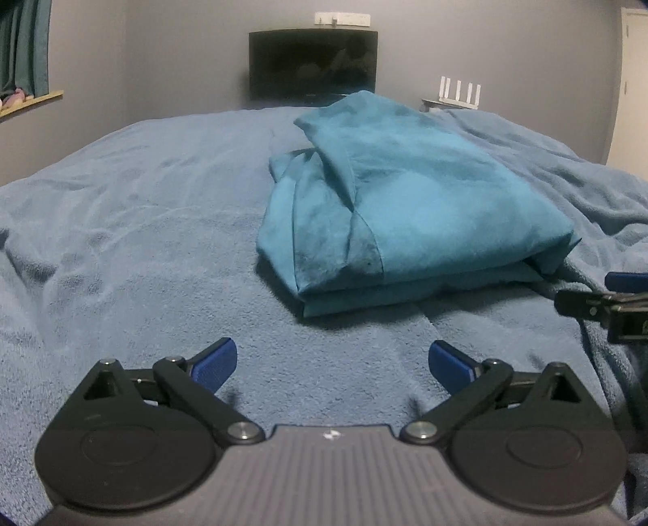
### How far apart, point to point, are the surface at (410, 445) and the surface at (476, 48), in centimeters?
260.1

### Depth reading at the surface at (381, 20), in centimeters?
160.5

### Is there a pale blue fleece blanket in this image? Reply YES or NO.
YES

